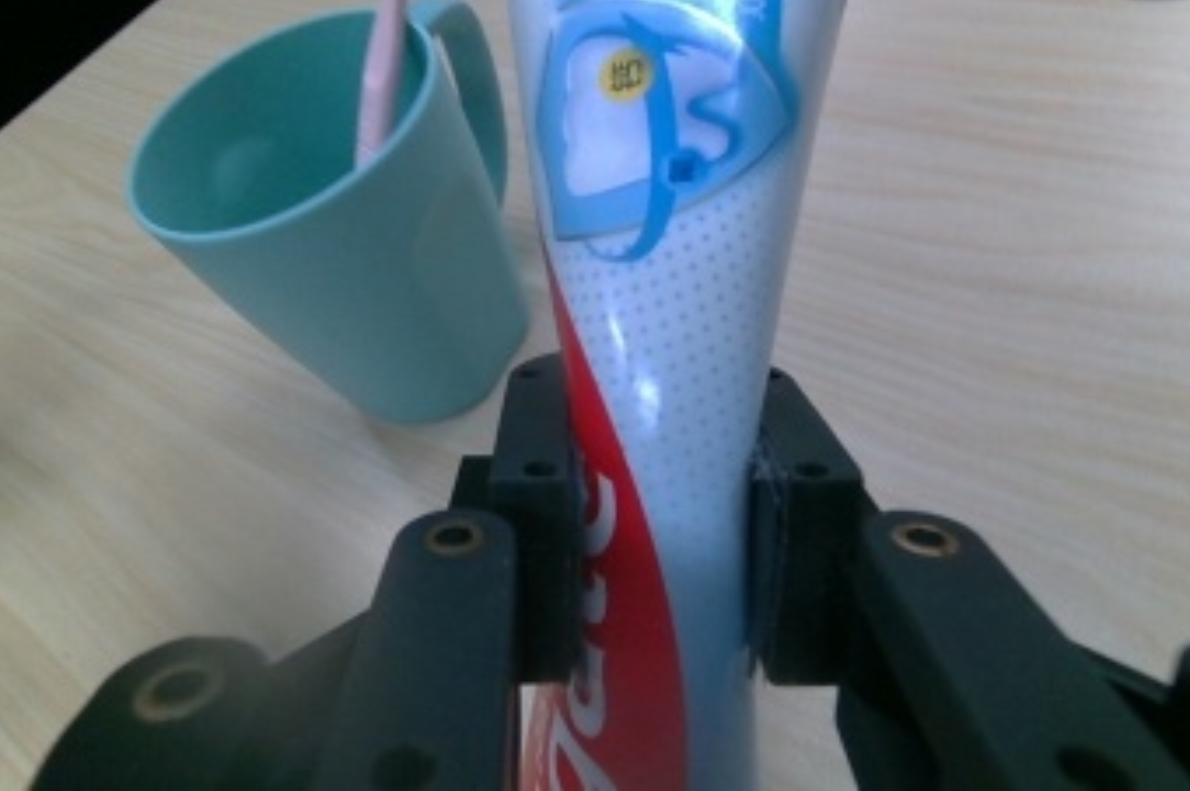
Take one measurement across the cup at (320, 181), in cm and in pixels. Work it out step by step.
Physical size ≈ 11.3 cm
Edges: (294, 27), (358, 407)
Size in pixels = √((358 − 294)² + (407 − 27)²) = 385 px
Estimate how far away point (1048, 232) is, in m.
0.231
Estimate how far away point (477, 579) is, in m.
0.065
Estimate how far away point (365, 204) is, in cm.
17.2
